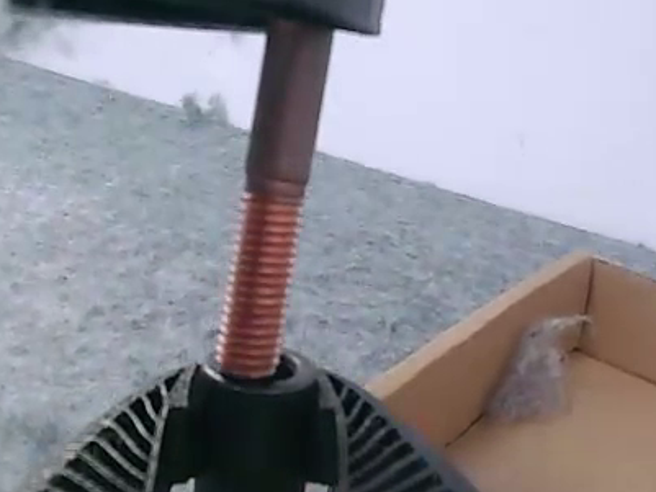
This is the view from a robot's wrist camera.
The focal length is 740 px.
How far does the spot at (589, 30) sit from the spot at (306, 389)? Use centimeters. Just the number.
38.3
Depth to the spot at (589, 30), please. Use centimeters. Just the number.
43.7
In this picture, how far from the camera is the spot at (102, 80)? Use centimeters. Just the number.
61.1
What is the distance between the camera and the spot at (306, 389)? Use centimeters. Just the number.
11.8
